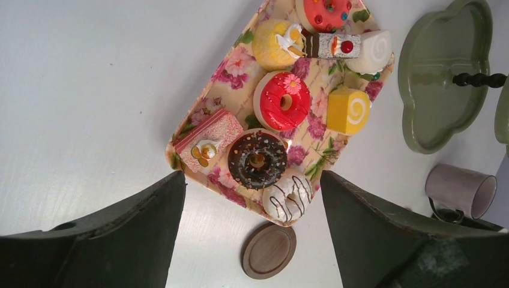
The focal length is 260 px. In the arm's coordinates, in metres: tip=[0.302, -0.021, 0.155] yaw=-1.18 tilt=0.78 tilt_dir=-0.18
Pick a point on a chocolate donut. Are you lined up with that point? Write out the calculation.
Chocolate donut: at (257, 155)
Spot straight below the gripper: (199, 139)
Error right in the picture ≈ 0.065 m
Error up in the picture ≈ -0.027 m
Picture right, in the arm's axes = (cos(yaw), sin(yaw)) = (cos(-1.18), sin(-1.18)) = (0.381, -0.925)
Picture up, in the arm's axes = (-sin(yaw), cos(yaw)) = (0.925, 0.381)
Move = error right · picture right + error up · picture up = 0.065 · (0.381, -0.925) + (-0.027) · (0.925, 0.381) = (0.000, -0.070) m
New position = tip + move = (0.302, -0.021) + (0.000, -0.070) = (0.302, -0.091) m
Length of the move = √(0.000² + (-0.070)²) = 0.070 m
Lined up (within 0.02 m)? 0.070 ≥ 0.02, so no
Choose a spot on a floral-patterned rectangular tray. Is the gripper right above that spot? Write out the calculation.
Floral-patterned rectangular tray: at (317, 144)
Spot straight below the gripper: (199, 139)
Error right in the picture ≈ 0.176 m
Error up in the picture ≈ -0.033 m
Picture right, in the arm's axes = (cos(yaw), sin(yaw)) = (cos(-1.18), sin(-1.18)) = (0.381, -0.925)
Picture up, in the arm's axes = (-sin(yaw), cos(yaw)) = (0.925, 0.381)
Move = error right · picture right + error up · picture up = 0.176 · (0.381, -0.925) + (-0.033) · (0.925, 0.381) = (0.037, -0.175) m
New position = tip + move = (0.302, -0.021) + (0.037, -0.175) = (0.339, -0.196) m
Length of the move = √(0.037² + (-0.175)²) = 0.179 m
Lined up (within 0.02 m)? 0.179 ≥ 0.02, so no
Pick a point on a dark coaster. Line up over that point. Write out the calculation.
Dark coaster: at (269, 245)
Spot straight below the gripper: (199, 139)
Error right in the picture ≈ 0.100 m
Error up in the picture ≈ -0.172 m
Picture right, in the arm's axes = (cos(yaw), sin(yaw)) = (cos(-1.18), sin(-1.18)) = (0.381, -0.925)
Picture up, in the arm's axes = (-sin(yaw), cos(yaw)) = (0.925, 0.381)
Move = error right · picture right + error up · picture up = 0.100 · (0.381, -0.925) + (-0.172) · (0.925, 0.381) = (-0.121, -0.158) m
New position = tip + move = (0.302, -0.021) + (-0.121, -0.158) = (0.181, -0.179) m
Length of the move = √((-0.121)² + (-0.158)²) = 0.199 m
Already lined up (within 0.02 m)? 0.199 ≥ 0.02, so no
